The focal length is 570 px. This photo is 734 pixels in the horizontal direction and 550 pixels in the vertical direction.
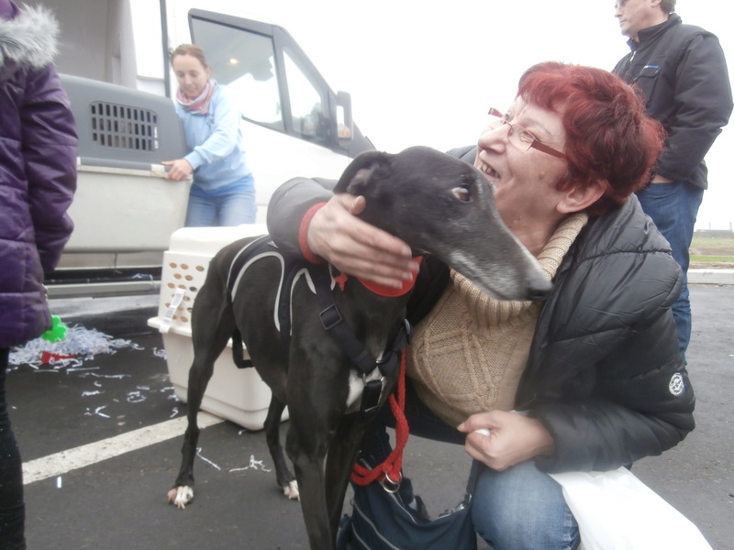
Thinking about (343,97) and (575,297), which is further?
(343,97)

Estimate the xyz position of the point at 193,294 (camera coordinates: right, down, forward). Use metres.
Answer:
(-0.82, 0.09, 2.66)

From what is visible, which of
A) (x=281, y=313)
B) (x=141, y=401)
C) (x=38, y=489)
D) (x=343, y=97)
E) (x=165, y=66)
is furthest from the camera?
(x=343, y=97)

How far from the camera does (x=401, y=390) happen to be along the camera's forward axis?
1.70 m

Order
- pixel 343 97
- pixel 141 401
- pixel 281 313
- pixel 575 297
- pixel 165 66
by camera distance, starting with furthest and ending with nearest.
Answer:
pixel 343 97
pixel 165 66
pixel 141 401
pixel 281 313
pixel 575 297

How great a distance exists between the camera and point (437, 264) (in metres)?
1.66

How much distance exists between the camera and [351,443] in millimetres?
1681

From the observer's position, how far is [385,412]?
1.89 m

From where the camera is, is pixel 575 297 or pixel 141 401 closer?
pixel 575 297

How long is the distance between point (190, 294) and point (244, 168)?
1382mm

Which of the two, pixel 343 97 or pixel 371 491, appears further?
pixel 343 97

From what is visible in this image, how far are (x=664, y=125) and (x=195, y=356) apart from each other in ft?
8.52

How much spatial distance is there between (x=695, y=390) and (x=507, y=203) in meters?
2.81

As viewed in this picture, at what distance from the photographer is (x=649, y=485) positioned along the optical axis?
2.45 m

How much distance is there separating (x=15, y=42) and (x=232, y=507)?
170 centimetres

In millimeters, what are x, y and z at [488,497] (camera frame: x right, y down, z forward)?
(330, 603, 1538)

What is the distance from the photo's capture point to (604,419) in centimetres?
146

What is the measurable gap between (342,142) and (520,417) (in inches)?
142

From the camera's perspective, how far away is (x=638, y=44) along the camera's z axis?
314cm

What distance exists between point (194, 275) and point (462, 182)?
165 centimetres

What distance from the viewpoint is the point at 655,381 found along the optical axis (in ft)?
4.74

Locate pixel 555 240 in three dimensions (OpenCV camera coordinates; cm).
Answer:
(50, -9, 150)

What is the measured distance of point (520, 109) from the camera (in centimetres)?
154
